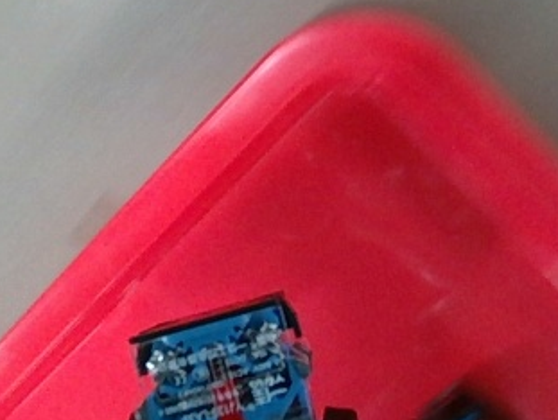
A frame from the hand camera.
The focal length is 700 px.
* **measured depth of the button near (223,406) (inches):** 5.4
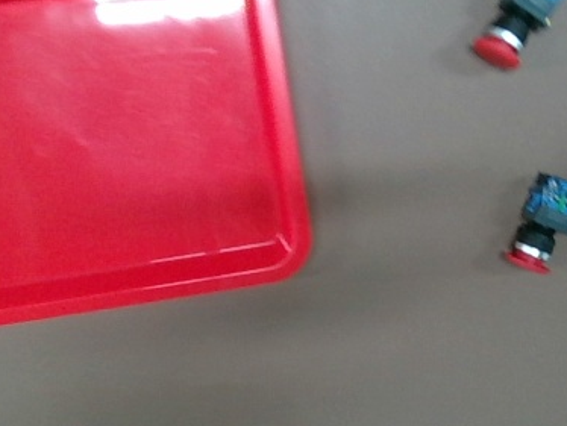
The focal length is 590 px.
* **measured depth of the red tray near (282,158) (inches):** 17.5
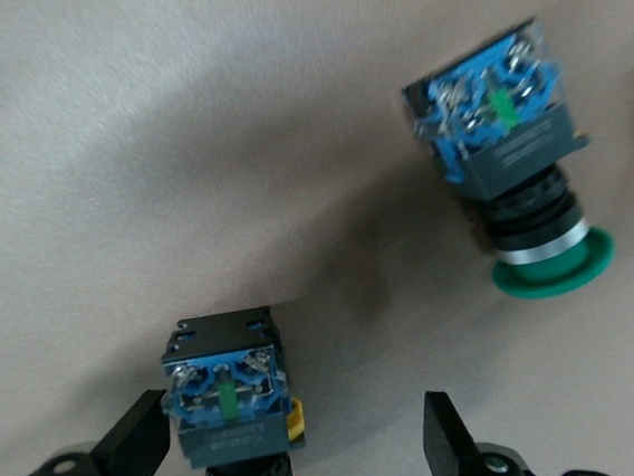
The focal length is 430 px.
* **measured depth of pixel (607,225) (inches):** 6.5
